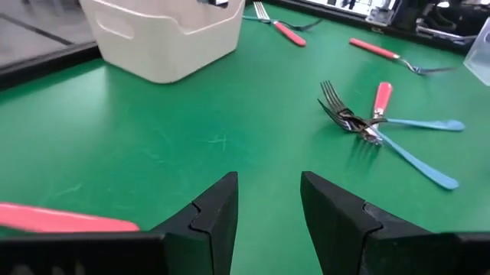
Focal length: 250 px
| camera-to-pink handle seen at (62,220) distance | 15.4 centimeters |
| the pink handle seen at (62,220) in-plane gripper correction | left by 12.7 centimeters, down by 4.5 centimeters |
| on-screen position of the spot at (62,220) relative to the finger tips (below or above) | below |
